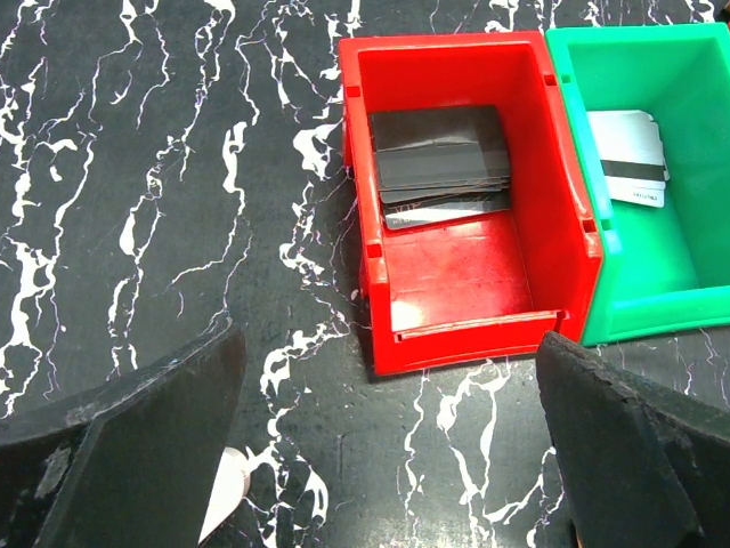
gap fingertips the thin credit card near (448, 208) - 18.8 centimeters.
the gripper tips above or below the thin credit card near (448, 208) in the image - Below.
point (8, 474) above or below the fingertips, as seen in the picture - Below.
